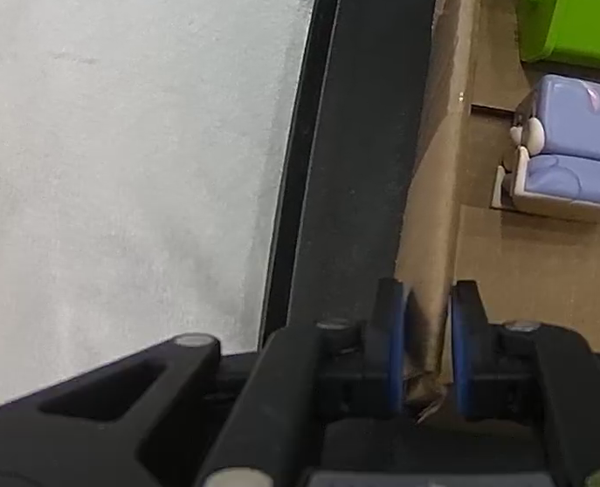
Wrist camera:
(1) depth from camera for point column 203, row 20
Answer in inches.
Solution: Depth: 11.3 inches.
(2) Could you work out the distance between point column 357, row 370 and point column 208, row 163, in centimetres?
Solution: 17.7 centimetres or so.
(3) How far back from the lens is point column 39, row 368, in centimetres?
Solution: It's roughly 25.0 centimetres from the lens.
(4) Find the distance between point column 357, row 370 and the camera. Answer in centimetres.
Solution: About 10.3 centimetres.
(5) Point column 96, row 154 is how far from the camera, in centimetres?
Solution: 27.2 centimetres.
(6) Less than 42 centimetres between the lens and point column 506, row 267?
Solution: yes
